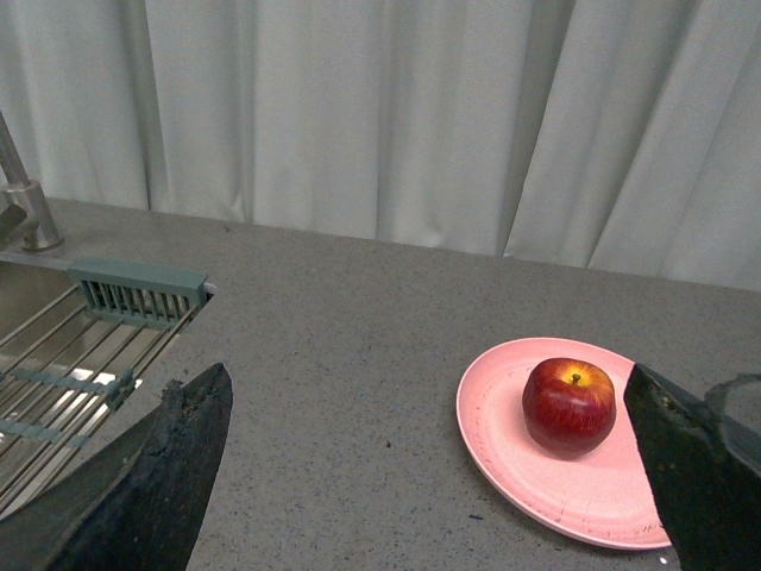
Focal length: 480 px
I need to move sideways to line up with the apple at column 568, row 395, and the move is 0.145 metres to the right.
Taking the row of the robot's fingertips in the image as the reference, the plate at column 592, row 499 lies below it.
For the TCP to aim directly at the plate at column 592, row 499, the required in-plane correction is 0.166 metres to the right and 0.276 metres down.
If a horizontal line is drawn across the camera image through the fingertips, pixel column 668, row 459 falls below it.
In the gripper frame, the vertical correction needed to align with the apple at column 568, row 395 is 0.201 metres down.
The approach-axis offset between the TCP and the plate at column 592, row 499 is 0.173 metres.
